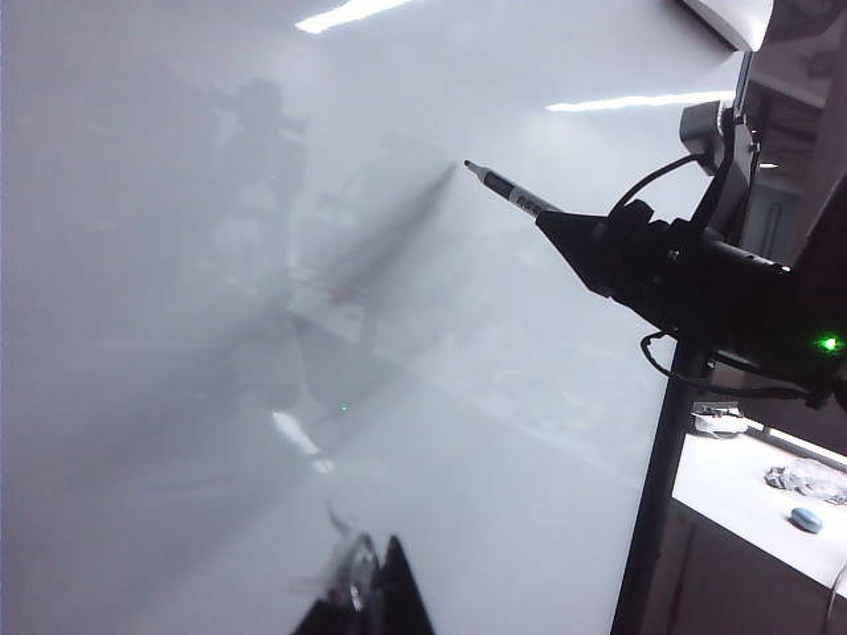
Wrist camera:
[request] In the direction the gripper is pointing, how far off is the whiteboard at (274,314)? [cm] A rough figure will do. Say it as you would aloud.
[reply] Twenty-eight centimetres.
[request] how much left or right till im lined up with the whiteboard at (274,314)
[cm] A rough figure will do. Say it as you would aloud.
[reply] Ten centimetres left.
